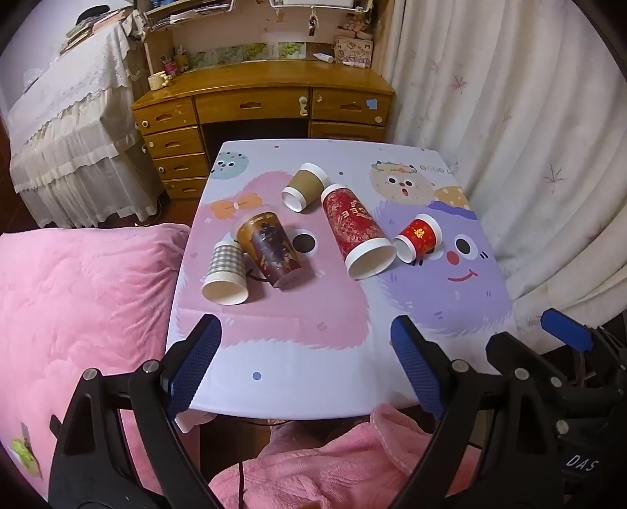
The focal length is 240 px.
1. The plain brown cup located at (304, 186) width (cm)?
7 centimetres wide.
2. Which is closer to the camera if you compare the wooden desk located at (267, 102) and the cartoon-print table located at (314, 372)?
Going with the cartoon-print table.
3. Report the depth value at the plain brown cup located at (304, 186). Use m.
Close to 0.47 metres.
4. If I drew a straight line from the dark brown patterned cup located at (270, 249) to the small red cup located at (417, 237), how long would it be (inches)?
~10 inches
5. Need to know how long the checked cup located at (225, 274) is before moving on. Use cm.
Approximately 11 centimetres.
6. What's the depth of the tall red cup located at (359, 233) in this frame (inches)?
15 inches or so.
